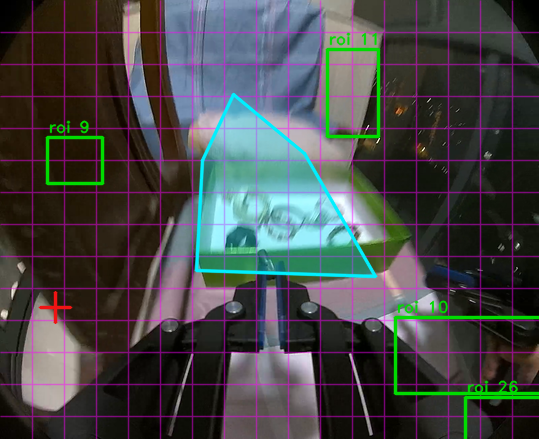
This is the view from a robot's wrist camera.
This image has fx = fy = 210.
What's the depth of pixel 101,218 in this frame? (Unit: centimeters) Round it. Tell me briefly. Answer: It's roughly 12 centimetres from the lens.
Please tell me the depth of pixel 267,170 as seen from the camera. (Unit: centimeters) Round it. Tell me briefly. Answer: 38 centimetres.
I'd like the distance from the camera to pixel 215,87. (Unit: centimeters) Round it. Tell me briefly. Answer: 82 centimetres.
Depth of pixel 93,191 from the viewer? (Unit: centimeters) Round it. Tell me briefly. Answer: About 11 centimetres from the camera.
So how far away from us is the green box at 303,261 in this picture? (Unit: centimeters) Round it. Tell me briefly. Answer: Roughly 23 centimetres.
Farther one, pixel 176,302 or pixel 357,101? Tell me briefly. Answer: pixel 357,101
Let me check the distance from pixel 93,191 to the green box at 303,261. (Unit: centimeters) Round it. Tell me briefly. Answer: 22 centimetres
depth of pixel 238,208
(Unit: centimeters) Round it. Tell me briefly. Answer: About 34 centimetres from the camera.
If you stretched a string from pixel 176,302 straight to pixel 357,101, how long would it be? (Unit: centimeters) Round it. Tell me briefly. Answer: Somewhere around 127 centimetres.
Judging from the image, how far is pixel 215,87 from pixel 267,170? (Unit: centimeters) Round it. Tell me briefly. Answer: It's about 72 centimetres.
